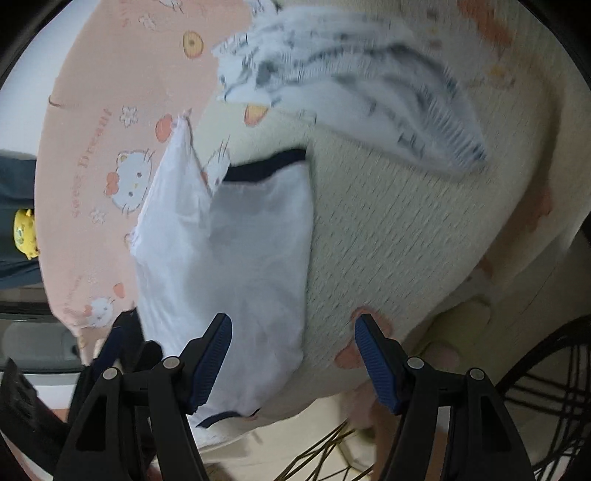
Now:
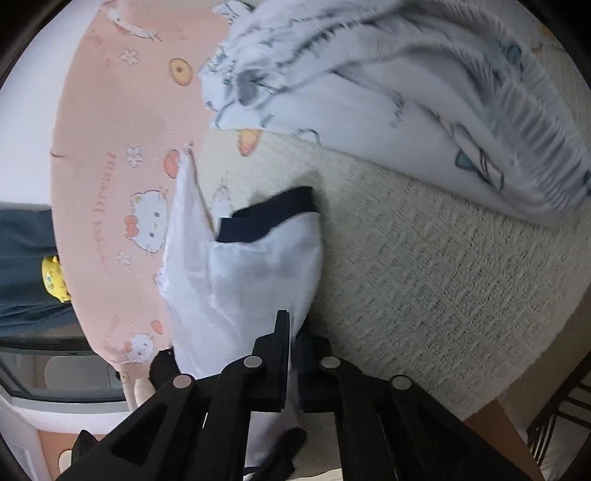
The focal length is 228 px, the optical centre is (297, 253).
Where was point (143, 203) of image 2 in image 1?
[128, 162]
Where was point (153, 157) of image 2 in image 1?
[146, 120]
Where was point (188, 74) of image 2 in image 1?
[198, 49]
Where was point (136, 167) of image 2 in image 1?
[128, 127]
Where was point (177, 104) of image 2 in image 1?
[180, 76]
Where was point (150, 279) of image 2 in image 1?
[120, 238]
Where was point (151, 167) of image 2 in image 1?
[142, 129]
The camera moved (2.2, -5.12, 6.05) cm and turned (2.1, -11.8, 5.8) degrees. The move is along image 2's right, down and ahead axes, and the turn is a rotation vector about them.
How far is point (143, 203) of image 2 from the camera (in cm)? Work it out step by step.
Match in image 1: (128, 162)
Lens distortion: too large to triangulate
Depth ≈ 44.7 cm
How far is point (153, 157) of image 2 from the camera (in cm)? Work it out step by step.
Match in image 1: (146, 120)
Lens distortion: too large to triangulate
Depth ≈ 39.6 cm
